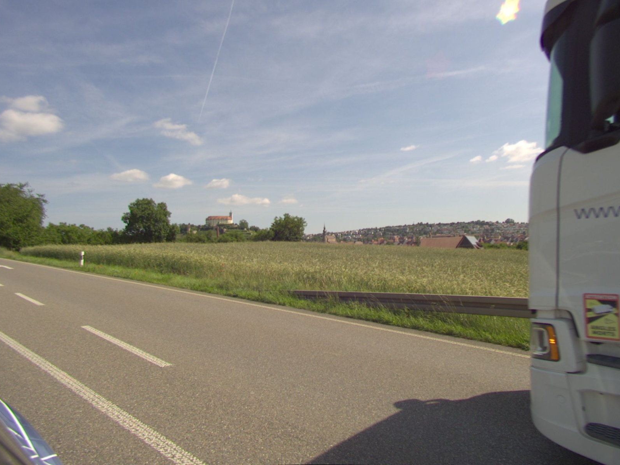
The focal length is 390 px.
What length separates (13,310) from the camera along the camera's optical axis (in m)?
8.58

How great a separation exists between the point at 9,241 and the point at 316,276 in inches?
2515

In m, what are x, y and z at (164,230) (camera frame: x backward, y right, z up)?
(-70.90, -26.15, 0.41)

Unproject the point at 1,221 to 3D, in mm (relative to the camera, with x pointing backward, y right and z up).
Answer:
(-60514, -46713, 1708)

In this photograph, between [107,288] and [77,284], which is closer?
[107,288]

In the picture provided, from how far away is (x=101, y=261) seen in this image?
25688 millimetres

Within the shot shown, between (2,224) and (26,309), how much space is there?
6662cm

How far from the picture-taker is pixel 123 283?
15.2 meters

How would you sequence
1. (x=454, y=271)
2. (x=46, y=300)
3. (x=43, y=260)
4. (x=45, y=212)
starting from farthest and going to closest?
1. (x=45, y=212)
2. (x=43, y=260)
3. (x=454, y=271)
4. (x=46, y=300)

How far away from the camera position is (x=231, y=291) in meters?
11.3

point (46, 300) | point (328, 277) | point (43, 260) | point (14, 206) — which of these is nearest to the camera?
point (46, 300)

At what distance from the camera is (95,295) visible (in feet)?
36.1

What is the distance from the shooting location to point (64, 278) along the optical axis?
1720cm

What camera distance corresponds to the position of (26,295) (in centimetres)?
1124

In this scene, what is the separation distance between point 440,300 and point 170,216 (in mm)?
70805

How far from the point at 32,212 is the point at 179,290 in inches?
2549

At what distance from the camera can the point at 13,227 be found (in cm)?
5992

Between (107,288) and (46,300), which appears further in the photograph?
(107,288)

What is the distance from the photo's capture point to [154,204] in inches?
2815

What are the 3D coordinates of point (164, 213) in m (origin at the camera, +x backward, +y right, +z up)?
(-73.42, -27.07, 3.42)

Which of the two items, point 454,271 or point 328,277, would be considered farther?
point 454,271

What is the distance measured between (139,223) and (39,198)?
82.7ft

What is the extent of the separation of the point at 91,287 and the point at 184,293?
3902mm
